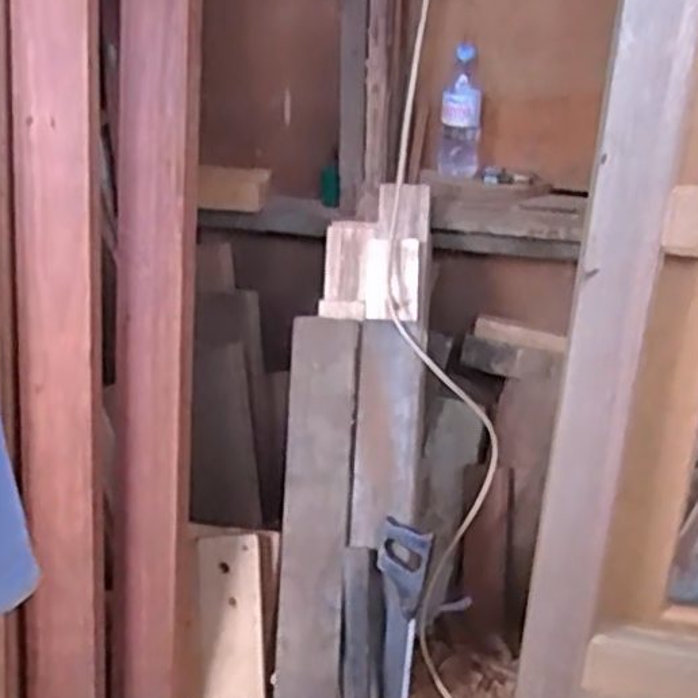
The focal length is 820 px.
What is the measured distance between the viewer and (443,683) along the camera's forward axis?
142.0 cm

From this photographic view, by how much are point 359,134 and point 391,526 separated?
696 millimetres

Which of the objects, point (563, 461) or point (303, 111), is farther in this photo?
point (303, 111)

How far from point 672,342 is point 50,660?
3.473 ft

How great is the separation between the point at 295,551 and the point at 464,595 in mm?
383

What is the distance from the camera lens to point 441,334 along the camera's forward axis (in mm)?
1628

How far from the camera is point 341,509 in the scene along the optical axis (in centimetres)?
138.6

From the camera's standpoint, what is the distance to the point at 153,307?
4.268ft

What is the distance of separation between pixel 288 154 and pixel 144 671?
94.7 cm

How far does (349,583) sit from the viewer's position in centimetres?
136.0

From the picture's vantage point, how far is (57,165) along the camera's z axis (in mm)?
1205

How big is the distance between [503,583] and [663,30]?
1006 millimetres

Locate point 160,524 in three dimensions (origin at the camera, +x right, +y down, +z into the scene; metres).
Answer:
(-0.297, 0.276, 1.321)

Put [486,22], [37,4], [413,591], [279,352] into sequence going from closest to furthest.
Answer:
[37,4] → [413,591] → [486,22] → [279,352]

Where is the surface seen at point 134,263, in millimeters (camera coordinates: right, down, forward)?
(-330, -133, 1288)

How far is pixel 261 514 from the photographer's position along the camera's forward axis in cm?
160.1

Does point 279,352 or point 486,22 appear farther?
point 279,352

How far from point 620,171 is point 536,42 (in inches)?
19.15

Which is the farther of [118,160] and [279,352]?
[279,352]

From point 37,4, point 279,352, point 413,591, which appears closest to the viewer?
point 37,4

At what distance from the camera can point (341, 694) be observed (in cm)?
135.2

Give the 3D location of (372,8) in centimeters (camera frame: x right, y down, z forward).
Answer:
(4.0, -56.8, 136.1)

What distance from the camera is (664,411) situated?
1.27 m
